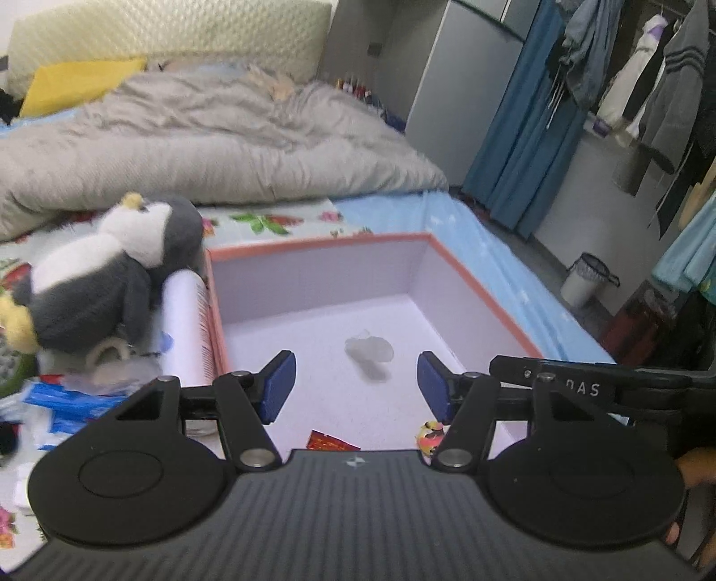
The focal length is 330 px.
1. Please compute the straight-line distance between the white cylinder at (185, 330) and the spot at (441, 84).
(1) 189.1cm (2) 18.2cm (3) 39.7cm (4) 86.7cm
1
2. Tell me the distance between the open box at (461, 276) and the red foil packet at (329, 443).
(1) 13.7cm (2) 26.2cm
2
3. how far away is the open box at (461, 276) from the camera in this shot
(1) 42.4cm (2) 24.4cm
1
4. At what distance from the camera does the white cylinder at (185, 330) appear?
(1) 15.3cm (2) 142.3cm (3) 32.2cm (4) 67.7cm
3
